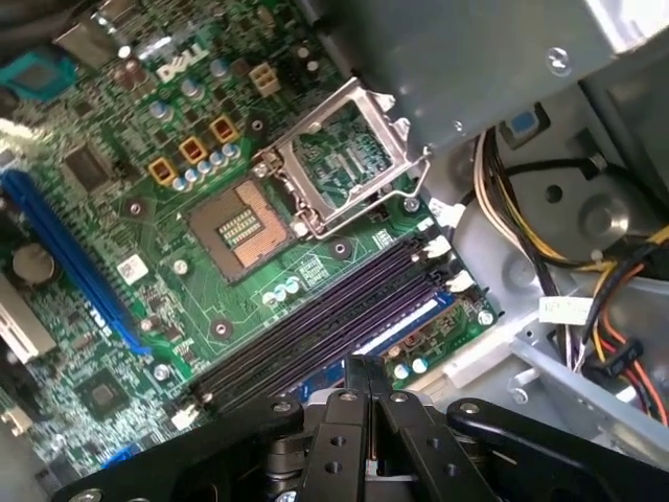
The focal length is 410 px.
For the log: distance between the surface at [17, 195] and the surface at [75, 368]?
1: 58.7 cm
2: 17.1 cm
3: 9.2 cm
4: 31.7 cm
3
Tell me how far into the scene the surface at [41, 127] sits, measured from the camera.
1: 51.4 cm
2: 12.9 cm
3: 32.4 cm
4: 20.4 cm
4
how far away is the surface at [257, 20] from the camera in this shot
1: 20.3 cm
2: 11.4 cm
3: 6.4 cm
1
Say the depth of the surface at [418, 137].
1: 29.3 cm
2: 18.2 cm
2
